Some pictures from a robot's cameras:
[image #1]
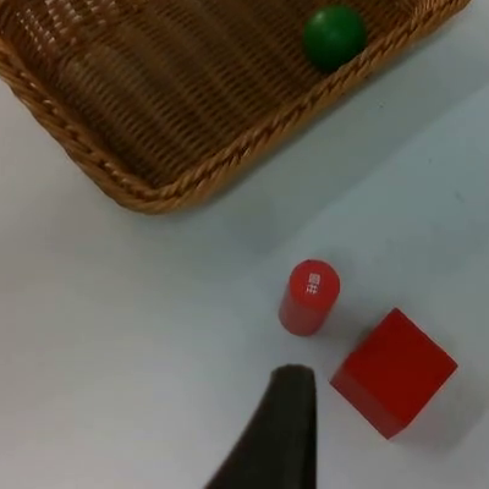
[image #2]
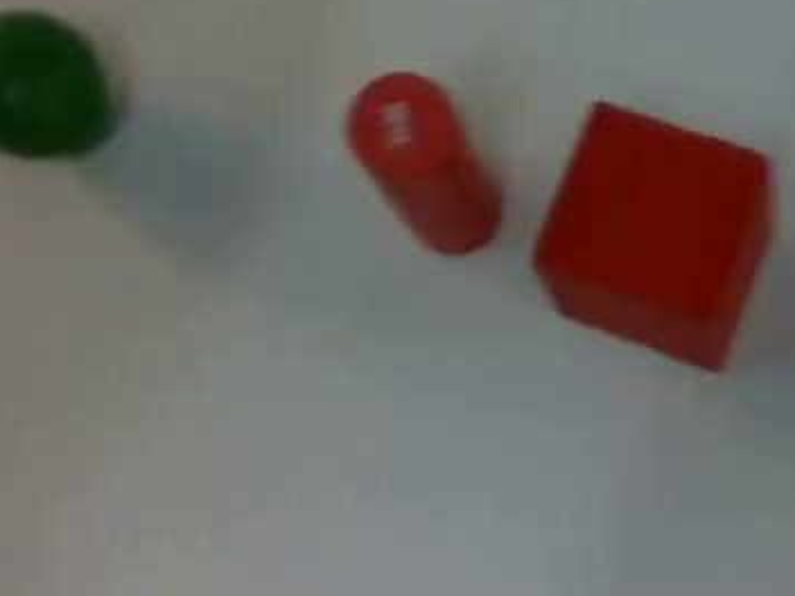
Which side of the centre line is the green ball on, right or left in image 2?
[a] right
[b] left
[b]
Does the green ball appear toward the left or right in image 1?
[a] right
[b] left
[a]
